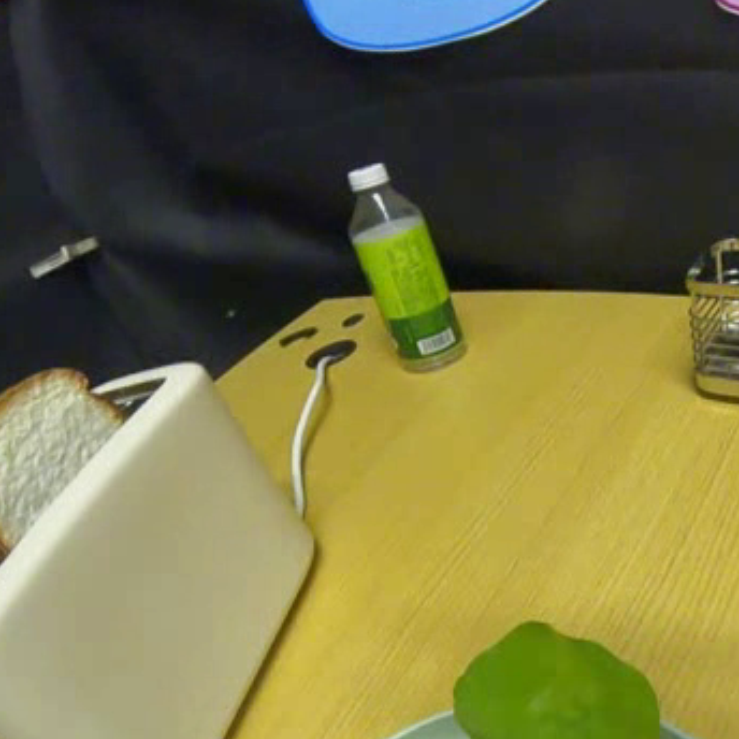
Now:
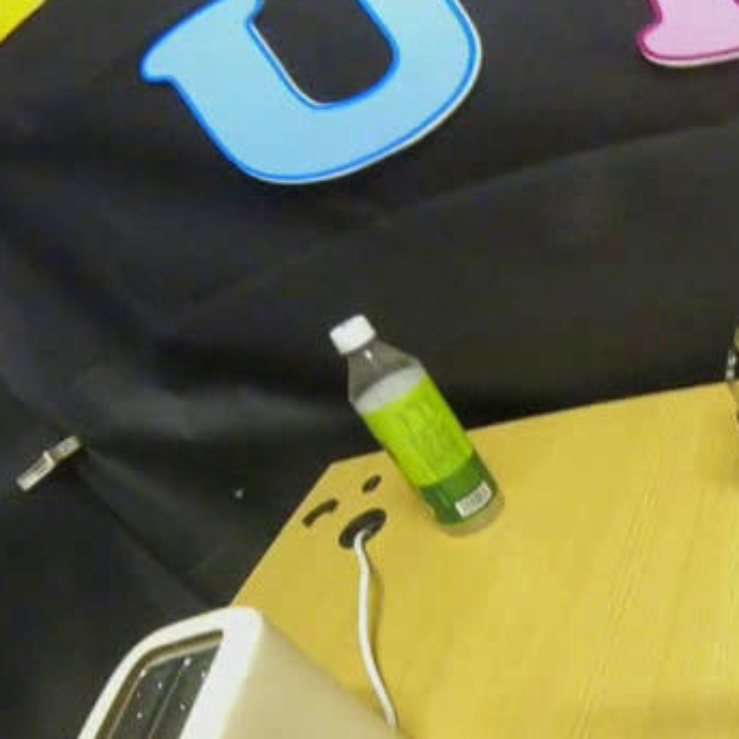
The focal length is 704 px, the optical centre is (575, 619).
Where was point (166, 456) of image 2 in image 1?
[173, 268]
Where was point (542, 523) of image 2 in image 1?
[492, 373]
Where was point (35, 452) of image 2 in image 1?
[55, 245]
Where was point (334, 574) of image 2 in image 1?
[291, 387]
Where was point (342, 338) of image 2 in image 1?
[358, 178]
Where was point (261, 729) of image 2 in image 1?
[166, 470]
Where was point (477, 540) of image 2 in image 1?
[429, 378]
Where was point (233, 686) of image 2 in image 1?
[154, 421]
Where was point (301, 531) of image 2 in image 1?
[275, 349]
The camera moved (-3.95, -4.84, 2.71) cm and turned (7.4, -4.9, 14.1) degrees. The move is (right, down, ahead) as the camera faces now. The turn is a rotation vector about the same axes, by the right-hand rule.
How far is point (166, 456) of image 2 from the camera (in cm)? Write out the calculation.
Match in image 1: (173, 268)
Lens distortion: too large to triangulate
Estimated depth ≈ 82.8 cm
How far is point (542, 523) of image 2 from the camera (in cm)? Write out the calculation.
Match in image 1: (492, 373)
Lens distortion: too large to triangulate
Estimated depth ≈ 55.0 cm
